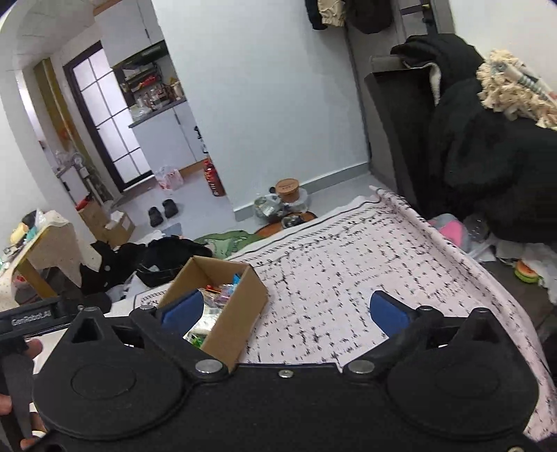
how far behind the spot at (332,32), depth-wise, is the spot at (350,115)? 31.1 cm
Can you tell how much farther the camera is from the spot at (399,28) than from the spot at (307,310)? 29.3 cm
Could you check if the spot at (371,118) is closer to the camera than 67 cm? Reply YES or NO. NO
